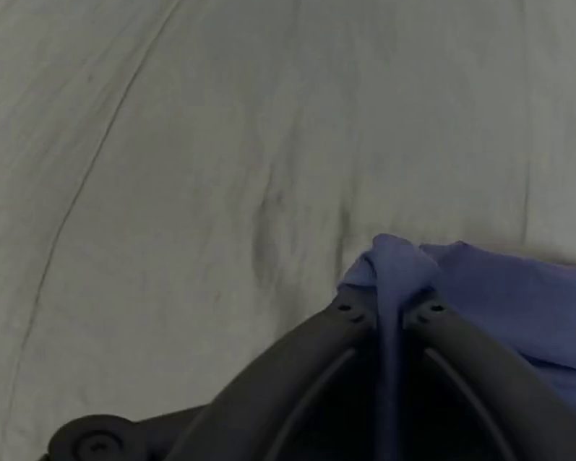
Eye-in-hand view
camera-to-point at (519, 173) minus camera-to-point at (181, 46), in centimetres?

about -4.9 cm

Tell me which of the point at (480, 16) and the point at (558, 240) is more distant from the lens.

the point at (480, 16)

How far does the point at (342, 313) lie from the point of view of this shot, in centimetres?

about 10.0 cm

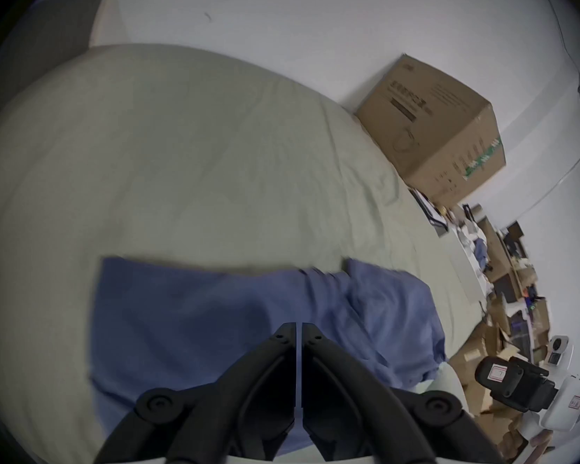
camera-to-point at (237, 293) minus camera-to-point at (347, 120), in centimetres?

about -59.6 cm

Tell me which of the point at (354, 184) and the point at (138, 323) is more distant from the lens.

the point at (354, 184)

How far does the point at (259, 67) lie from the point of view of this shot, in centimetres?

about 67.6 cm

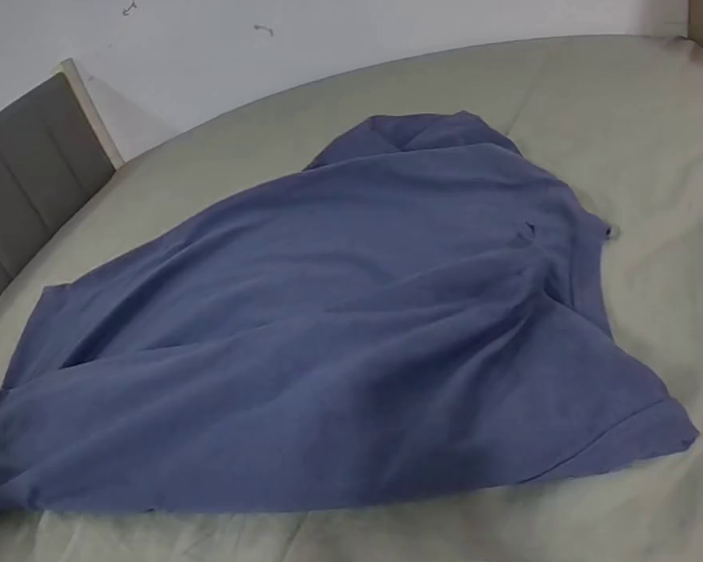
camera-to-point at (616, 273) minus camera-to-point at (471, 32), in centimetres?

about -65.1 cm

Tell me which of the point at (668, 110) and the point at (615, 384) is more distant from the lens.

the point at (668, 110)

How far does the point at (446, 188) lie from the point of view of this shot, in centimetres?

about 36.2 cm

